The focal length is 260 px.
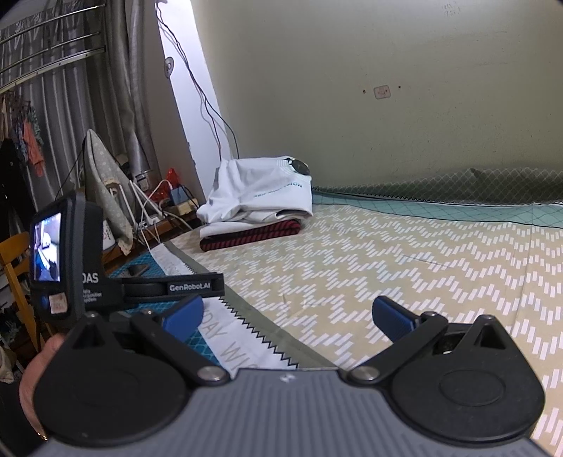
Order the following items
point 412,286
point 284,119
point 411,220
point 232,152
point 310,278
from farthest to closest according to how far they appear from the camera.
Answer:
point 232,152 > point 284,119 > point 411,220 > point 310,278 > point 412,286

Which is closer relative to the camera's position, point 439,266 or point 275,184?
point 439,266

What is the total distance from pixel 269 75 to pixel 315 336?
2.157 feet

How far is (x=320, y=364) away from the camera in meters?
0.171

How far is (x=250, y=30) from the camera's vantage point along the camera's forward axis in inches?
22.30

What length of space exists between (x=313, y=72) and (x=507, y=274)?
551 millimetres

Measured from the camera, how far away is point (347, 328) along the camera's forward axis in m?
0.199

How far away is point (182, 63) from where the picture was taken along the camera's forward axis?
69.7cm

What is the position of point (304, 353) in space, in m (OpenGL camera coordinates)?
(0.011, -0.088, -0.185)

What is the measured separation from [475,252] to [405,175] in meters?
0.286

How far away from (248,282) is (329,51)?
0.497 m

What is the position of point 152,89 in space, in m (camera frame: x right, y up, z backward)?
(-0.549, 0.588, -0.816)

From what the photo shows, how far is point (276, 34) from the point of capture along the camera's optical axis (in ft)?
1.709

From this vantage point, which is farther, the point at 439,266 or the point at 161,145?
the point at 161,145

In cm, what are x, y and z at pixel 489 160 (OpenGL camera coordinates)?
(33.8, 13.1, -33.8)

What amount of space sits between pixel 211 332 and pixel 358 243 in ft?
0.701

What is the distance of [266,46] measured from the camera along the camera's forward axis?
56.2 cm

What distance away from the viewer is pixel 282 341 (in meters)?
0.205

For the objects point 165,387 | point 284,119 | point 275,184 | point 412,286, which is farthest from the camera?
point 284,119

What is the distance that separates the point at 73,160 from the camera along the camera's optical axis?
4.578ft

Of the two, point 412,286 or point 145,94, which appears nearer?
point 412,286

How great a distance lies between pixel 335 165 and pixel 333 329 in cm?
46.3

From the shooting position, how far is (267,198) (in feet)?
1.481
